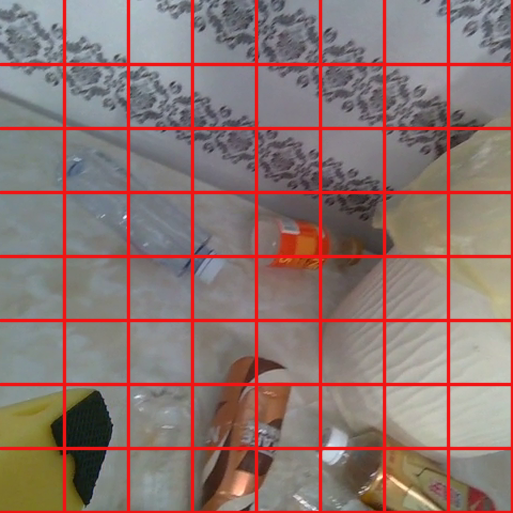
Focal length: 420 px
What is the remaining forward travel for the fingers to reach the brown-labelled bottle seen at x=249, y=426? Looks like 0.170 m.
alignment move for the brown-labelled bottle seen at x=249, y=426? Slide 0.051 m left and 0.192 m down.
